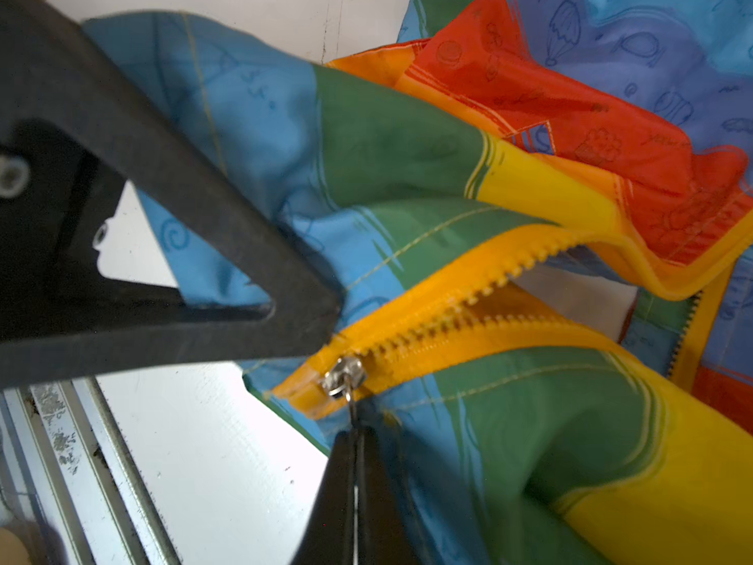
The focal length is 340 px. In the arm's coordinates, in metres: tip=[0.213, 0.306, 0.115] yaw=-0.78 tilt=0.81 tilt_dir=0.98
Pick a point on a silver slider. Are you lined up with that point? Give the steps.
Silver slider: at (342, 377)
Spot straight below the gripper: (385, 410)
Offset right in the picture ≈ 0.001 m
Offset up in the picture ≈ 0.018 m
Picture right, in the arm's axes = (cos(yaw), sin(yaw)) = (cos(-0.78), sin(-0.78)) = (0.711, -0.703)
Picture up, in the arm's axes = (-sin(yaw), cos(yaw)) = (0.703, 0.711)
Move = offset right * picture right + offset up * picture up = 0.001 * (0.711, -0.703) + 0.018 * (0.703, 0.711) = (0.013, 0.012) m
New position = tip + move = (0.213, 0.306) + (0.013, 0.012) = (0.226, 0.318) m
Length of the move = sqrt(0.013^2 + 0.012^2) = 0.018 m
Lined up (within 0.02 m)? 0.018 < 0.02, so yes
